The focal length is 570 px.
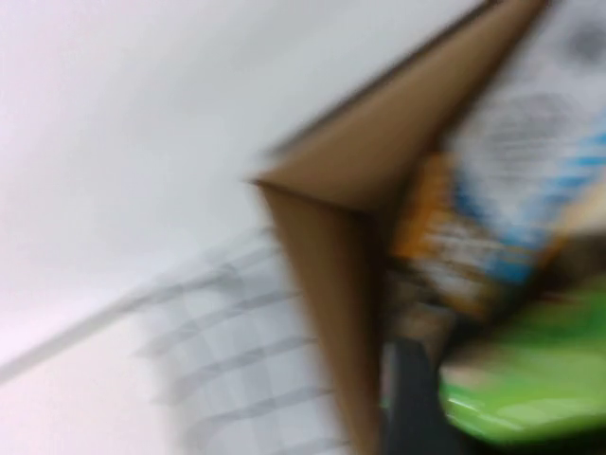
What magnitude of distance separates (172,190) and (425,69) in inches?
7.52

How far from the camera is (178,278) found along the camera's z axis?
0.516 metres

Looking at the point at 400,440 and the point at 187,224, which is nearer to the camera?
the point at 400,440

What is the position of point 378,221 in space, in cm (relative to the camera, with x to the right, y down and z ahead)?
(5.5, -0.9, 39.4)

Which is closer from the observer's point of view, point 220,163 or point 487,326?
point 487,326

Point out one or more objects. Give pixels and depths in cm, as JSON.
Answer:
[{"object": "green bag", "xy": [530, 389], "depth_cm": 25.5}]

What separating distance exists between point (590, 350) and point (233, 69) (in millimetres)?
211

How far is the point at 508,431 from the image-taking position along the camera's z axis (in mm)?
260

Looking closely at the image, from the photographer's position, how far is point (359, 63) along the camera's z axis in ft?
1.015

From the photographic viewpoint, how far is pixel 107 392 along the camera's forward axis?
55.3 centimetres

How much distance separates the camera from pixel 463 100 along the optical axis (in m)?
0.313

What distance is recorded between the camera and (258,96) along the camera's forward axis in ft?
1.040

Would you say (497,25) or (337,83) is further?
(337,83)

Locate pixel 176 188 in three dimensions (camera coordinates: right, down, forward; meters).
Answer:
(-0.083, -0.032, 0.389)

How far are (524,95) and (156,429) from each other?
421mm

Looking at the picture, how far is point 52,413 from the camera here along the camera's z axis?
1.933ft

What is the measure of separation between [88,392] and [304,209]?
35.9 centimetres

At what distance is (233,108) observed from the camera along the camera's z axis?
0.321m
